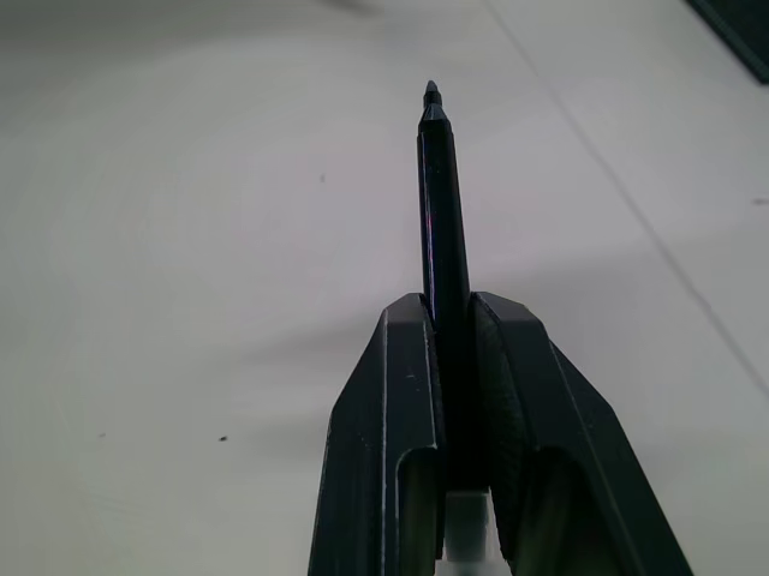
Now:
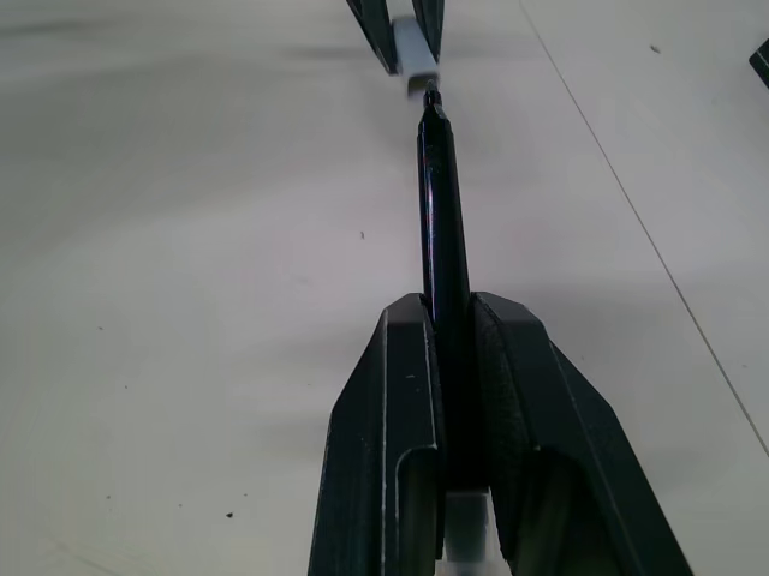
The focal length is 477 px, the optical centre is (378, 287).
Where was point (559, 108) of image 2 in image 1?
[496, 45]
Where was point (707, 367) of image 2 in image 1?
[658, 262]
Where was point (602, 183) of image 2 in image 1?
[544, 108]
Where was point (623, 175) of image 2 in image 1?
[563, 99]
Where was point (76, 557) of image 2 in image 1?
[70, 500]
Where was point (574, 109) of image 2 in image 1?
[512, 45]
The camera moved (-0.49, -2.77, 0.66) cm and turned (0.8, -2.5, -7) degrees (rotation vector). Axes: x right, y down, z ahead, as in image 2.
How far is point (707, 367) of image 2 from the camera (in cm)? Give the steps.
Match in image 1: (658, 262)
Lens distortion: small
Without the rotation = (658, 262) rotated by (-0.8, 2.5, 7) degrees = (687, 305)
Disparity in y = 305 - 367 = -62 px
Pixels from centre = 305 - 287 = 18 px
Depth = (focal length * move down - pixels from centre * move ahead) / disparity = (477 * (-2.77) - 18 * 0.66) / (-62) = (-1321.29 - 11.88) / (-62) = -1333.17 / (-62) = 21.5 cm
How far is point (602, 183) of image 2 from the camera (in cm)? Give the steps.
Match in image 1: (544, 108)
Lens distortion: small
Without the rotation = (544, 108) rotated by (-0.8, 2.5, 7) degrees = (587, 136)
Disparity in y = 136 - 183 = -47 px
Pixels from centre = 136 - 287 = -151 px
Depth = (focal length * move down - pixels from centre * move ahead) / disparity = (477 * (-2.77) - (-151) * 0.66) / (-47) = (-1321.29 - (-99.66)) / (-47) = -1221.63 / (-47) = 26.0 cm
